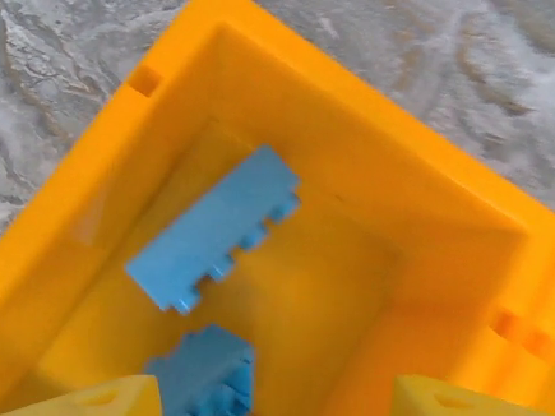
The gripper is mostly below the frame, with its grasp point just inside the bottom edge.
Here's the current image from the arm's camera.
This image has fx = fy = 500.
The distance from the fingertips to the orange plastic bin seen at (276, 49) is 88 millimeters.
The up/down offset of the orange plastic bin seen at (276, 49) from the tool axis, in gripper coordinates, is 54 millimeters up.
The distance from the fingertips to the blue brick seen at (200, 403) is 60 millimeters.
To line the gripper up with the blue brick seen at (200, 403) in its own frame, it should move 21 millimeters left and 40 millimeters down.
